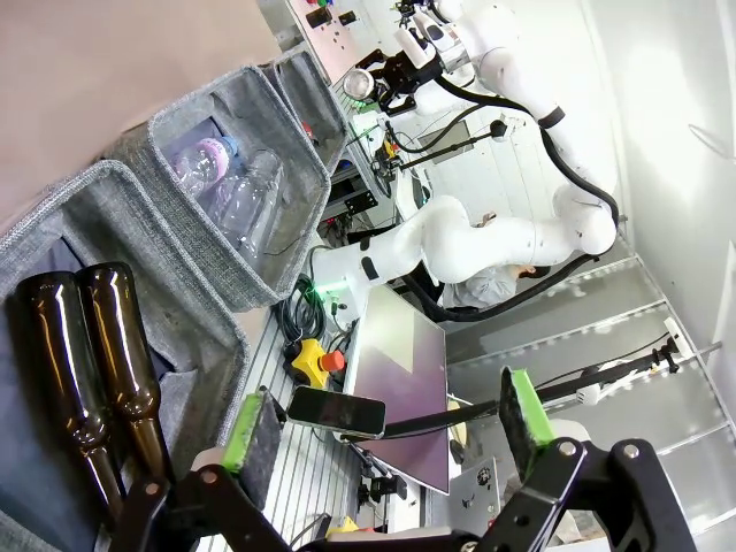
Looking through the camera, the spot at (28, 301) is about 0.215 meters away.
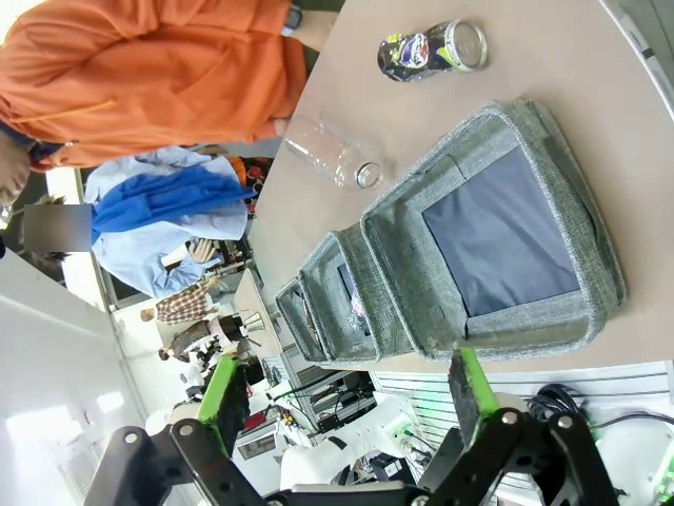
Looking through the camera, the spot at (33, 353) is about 2.208 meters away.
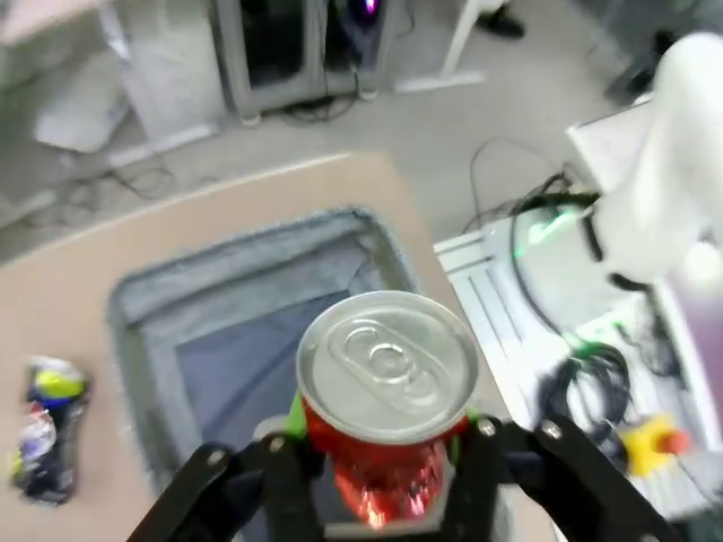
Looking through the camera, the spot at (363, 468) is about 0.114 meters away.
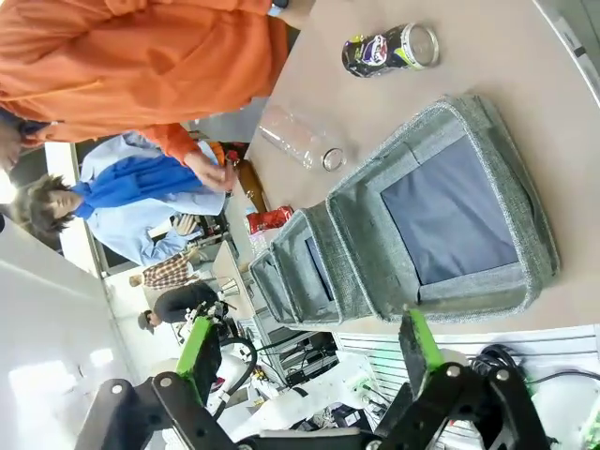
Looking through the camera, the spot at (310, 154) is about 0.564 meters away.
